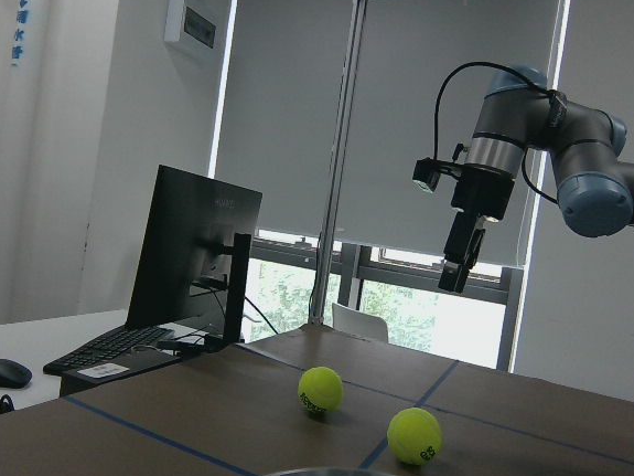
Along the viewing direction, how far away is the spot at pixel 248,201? It's about 132.2 cm away.
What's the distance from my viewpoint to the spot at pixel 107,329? Roughly 137.9 cm.
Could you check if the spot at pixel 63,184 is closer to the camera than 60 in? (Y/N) N.
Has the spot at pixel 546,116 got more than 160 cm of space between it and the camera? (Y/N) N.
